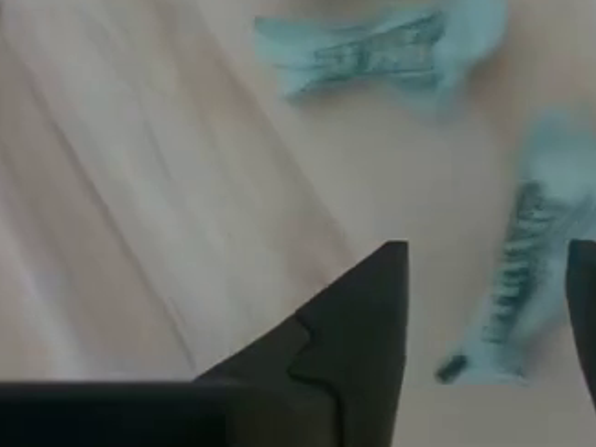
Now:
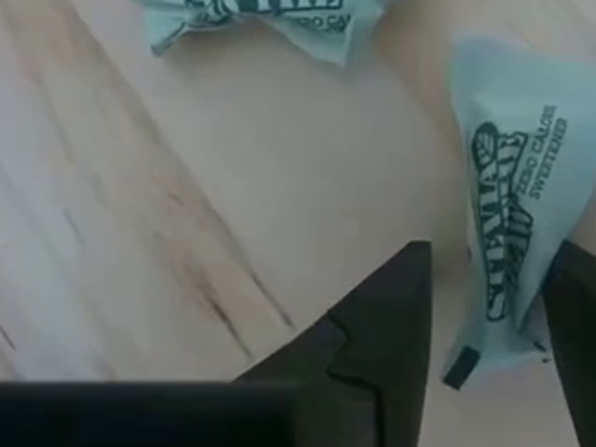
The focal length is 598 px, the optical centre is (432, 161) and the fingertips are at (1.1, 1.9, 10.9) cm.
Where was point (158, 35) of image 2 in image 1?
[292, 90]
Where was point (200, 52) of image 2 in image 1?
[324, 100]
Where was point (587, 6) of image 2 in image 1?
out of view
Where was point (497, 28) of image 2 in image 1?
[568, 81]
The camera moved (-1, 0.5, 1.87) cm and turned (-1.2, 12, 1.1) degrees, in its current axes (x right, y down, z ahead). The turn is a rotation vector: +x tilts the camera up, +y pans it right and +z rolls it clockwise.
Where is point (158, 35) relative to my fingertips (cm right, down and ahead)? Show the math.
In image 1: (292, 90)
Lens distortion: small
Corrected for the turn = (292, 90) rotated by (1.2, -12, -1.1) degrees = (149, 75)
Parallax in y = 75 - 35 = 40 px
Pixels from centre = 75 - 161 = -86 px
Depth = (focal length * move down - pixels from centre * move ahead) / parallax = (598 * 0.5 - (-86) * 1.87) / 40 = (299 - (-160.82)) / 40 = 459.82 / 40 = 11.5 cm
Right of the camera = (x - centre x) * depth / focal length = (158 - 432) * 11.5 / 598 = -5.3 cm
Down from the camera = (y - centre y) * depth / focal length = (35 - 161) * 11.5 / 598 = -2.4 cm
From the fingertips = (right, down, depth) - fingertips = (-5.3, -2.4, 11.5) - (1.1, 1.9, 10.9) = (-6.4, -4.3, 0.6) cm
Would closing now pinch that exact spot? no
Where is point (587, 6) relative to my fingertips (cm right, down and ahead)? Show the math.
In image 1: out of view, so can't triangulate
Depth by eye ≈ 10.8 cm
Right of the camera = (x - centre x) * depth / focal length = (587 - 432) * 10.8 / 598 = 2.8 cm
Down from the camera = (y - centre y) * depth / focal length = (6 - 161) * 10.8 / 598 = -2.8 cm
From the fingertips = (right, down, depth) - fingertips = (2.8, -2.8, 10.8) - (1.1, 1.9, 10.9) = (1.7, -4.7, -0.1) cm
Would closing now pinch that exact spot? no
